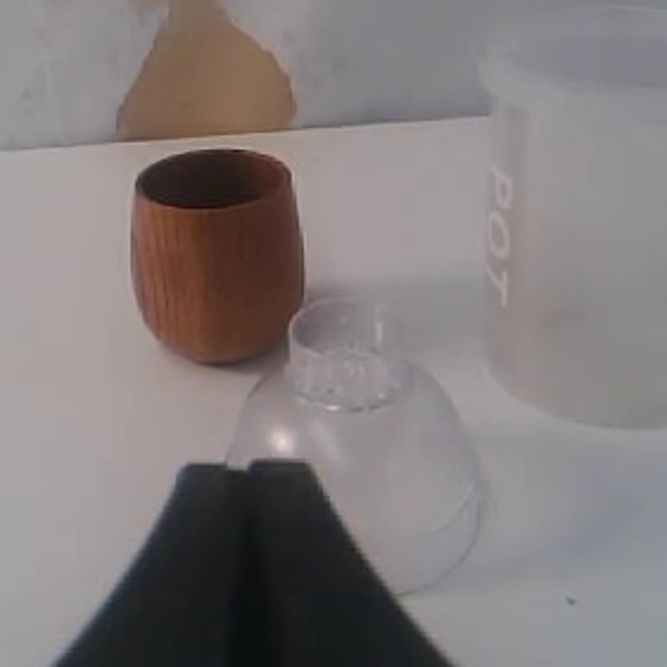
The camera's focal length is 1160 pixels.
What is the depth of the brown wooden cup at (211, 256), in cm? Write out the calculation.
Actual span ≈ 7.2 cm
Opposite edges: (131, 256), (302, 256)
Apparent span = 302 − 131 = 171 px
Distance from the camera = focal length × actual span / apparent span = 1160 × 7.2 / 171 = 48.8 cm
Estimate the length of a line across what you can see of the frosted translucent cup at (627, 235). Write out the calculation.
Actual span ≈ 16.0 cm
Opposite edges: (627, 8), (627, 426)
Apparent span = 426 − 8 = 418 px
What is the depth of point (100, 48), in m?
0.681
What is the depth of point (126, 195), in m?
0.645
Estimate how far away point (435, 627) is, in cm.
35.9
